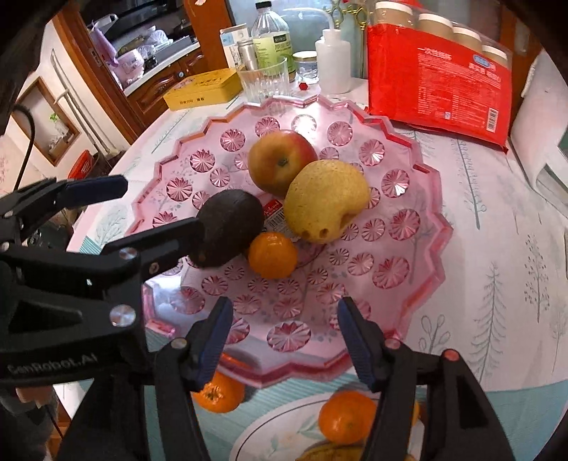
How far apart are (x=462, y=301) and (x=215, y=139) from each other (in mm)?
322

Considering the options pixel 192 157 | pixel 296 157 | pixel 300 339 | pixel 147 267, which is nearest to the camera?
pixel 147 267

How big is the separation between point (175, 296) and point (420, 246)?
18.6 cm

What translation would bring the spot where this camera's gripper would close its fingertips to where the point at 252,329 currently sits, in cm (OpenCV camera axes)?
(-2.4, 2.3, 1.3)

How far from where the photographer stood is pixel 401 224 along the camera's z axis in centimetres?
15.7

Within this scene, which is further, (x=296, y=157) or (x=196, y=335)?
(x=296, y=157)

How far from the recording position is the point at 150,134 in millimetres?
374

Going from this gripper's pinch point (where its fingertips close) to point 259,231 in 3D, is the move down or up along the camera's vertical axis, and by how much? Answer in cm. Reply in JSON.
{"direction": "up", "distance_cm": 4.7}

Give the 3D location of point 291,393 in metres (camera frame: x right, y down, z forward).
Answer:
(0.006, 0.127, 0.153)

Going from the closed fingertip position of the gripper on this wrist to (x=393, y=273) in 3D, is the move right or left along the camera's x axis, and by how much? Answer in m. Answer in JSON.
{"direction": "right", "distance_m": 0.075}

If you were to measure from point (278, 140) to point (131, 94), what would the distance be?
1.25 metres

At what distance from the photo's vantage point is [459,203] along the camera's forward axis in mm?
199

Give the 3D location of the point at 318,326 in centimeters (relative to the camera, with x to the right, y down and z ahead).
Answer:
(2.3, 5.4, 13.5)

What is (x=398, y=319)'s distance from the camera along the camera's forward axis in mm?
105

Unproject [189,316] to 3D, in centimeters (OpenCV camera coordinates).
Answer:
(-6.9, 5.3, 14.0)

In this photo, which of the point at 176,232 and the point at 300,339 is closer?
the point at 176,232

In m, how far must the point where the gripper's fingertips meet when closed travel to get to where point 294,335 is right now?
0.02

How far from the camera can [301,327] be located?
0.457 ft

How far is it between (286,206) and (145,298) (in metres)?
0.13

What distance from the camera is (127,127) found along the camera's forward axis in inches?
31.35

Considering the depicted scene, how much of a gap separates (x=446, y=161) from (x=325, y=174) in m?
0.22

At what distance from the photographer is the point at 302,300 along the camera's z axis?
0.539 feet

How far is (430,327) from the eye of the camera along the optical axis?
15.5cm

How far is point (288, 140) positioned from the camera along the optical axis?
180mm

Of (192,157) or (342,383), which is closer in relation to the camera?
(342,383)

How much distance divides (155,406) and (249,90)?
1.496 ft

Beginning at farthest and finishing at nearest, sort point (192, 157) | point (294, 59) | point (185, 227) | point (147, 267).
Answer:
1. point (294, 59)
2. point (192, 157)
3. point (185, 227)
4. point (147, 267)
